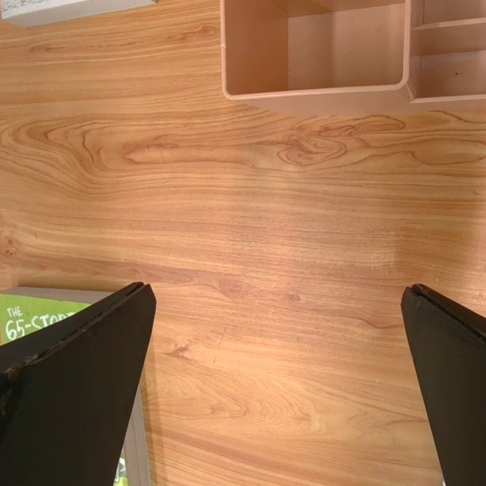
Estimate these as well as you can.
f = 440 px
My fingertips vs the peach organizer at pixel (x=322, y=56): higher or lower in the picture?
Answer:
lower
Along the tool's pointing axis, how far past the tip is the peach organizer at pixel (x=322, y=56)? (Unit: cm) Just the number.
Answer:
17.8
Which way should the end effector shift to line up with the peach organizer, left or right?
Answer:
right
